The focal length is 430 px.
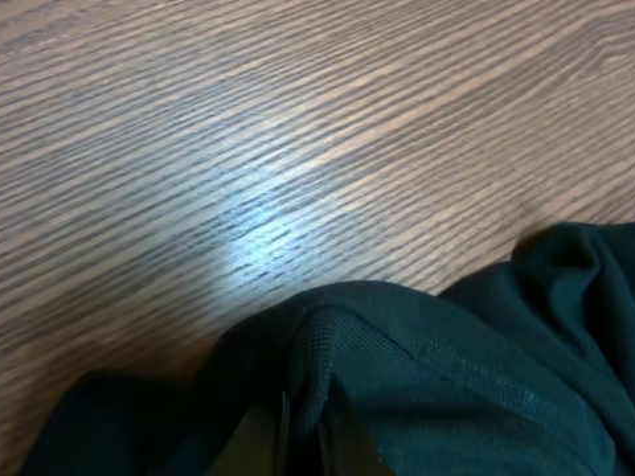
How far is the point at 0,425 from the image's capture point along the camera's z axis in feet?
0.42

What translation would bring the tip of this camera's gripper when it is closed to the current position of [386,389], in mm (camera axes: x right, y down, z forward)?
(27, 16, 47)

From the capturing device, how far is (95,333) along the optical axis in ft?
0.45

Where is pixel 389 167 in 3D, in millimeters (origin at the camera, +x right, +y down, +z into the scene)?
(29, -28, 174)

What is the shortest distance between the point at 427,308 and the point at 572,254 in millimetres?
71

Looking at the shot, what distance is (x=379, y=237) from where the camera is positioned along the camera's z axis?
0.555ft

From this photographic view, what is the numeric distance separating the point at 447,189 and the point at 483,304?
1.91 inches

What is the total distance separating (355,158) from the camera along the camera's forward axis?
0.17 m

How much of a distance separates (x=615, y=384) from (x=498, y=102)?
122 millimetres

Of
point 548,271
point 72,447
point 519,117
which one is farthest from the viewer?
point 519,117

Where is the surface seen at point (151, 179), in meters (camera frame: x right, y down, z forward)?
(-0.058, -0.021, 0.148)

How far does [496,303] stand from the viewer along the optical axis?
165 mm

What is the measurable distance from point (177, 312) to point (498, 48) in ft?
0.58

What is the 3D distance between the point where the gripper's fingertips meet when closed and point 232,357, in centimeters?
4.6

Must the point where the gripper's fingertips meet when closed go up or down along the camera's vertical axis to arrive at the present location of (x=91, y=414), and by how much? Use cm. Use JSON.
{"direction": "down", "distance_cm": 2.1}

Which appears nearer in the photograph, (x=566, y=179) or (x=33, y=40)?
(x=33, y=40)

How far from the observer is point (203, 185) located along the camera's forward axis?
0.15 m

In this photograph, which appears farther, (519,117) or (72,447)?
(519,117)

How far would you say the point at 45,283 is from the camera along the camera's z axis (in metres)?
0.14

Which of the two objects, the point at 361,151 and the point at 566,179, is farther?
the point at 566,179

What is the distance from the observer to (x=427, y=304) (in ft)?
0.49

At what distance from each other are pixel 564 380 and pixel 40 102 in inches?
8.27

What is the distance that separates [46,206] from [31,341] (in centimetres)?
4.4

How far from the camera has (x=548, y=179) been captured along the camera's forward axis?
0.19 metres

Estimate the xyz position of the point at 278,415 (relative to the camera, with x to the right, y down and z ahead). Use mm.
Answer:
(-7, 29, 71)

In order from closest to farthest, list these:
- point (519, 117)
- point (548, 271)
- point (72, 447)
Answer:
point (72, 447), point (548, 271), point (519, 117)

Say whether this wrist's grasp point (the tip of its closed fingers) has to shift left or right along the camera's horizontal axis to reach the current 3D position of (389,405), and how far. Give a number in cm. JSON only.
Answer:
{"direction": "right", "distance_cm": 2.8}
